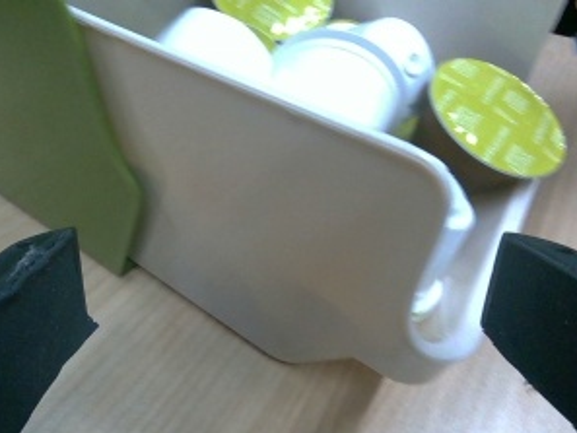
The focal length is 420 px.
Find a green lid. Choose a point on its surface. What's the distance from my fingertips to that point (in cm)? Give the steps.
Where the fingertips would meet: at (280, 261), depth ≈ 11.4 cm
Green lid: at (498, 119), depth ≈ 14.4 cm
Forward = object depth − fingertip depth = 14.4 − 11.4 = 3.0 cm
Right of the fingertips ≈ 7.8 cm
Down from the fingertips ≈ -4.7 cm
Straight-line distance = √(forward² + right² + down²) = √(3.0² + 7.8² + (-4.7)²) = 9.6 cm
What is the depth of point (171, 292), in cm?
18.7
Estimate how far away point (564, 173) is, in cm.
24.5
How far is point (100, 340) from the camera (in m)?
0.171
